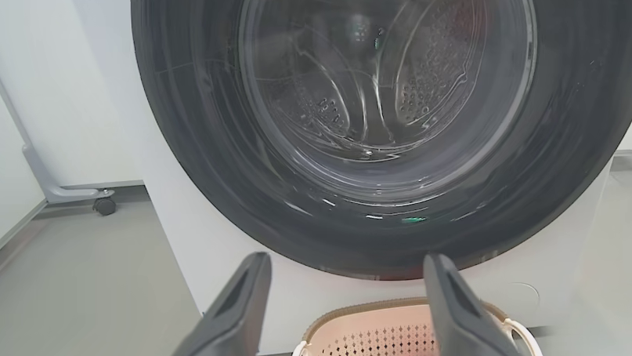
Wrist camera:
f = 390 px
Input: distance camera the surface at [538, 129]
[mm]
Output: The camera is 381 millimetres from the surface at [538, 129].
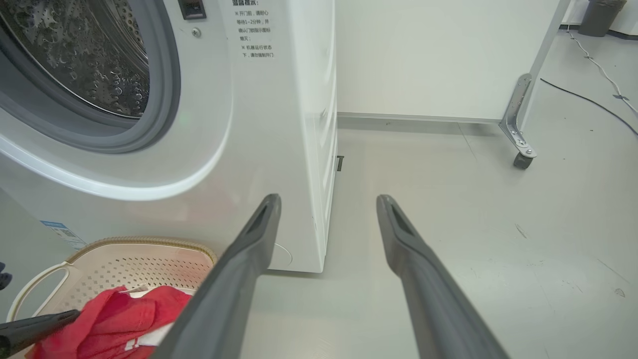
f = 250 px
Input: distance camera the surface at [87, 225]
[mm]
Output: The camera is 443 millimetres from the surface at [87, 225].
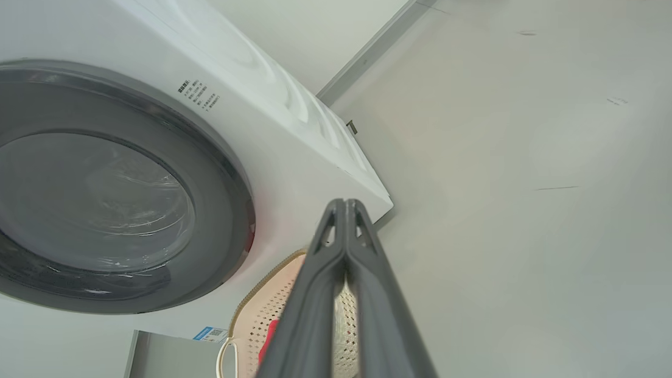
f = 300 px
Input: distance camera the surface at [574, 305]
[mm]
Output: The camera is 378 millimetres from the surface at [574, 305].
